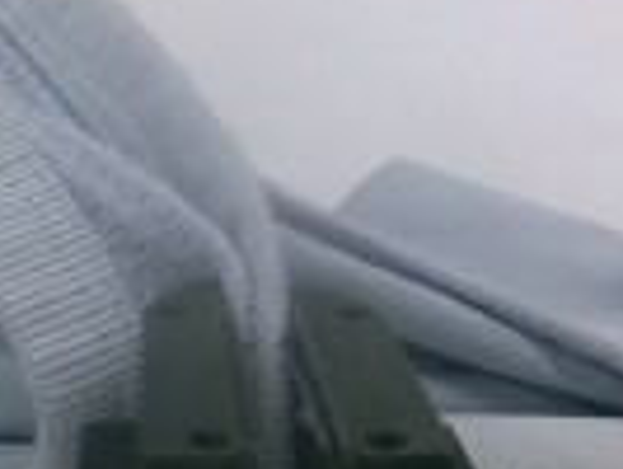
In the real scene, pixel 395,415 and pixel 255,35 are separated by 27 cm, point to point.
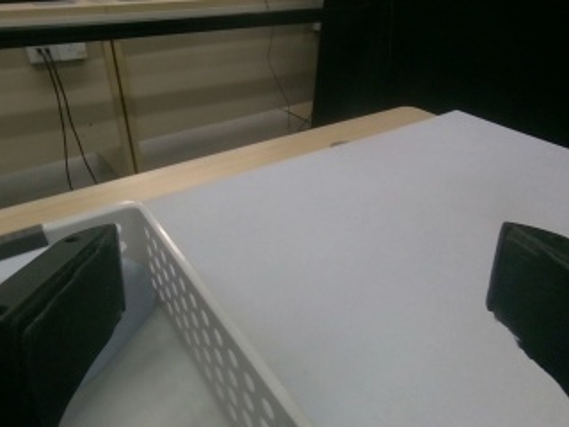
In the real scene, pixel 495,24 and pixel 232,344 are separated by 110 cm, point to point.
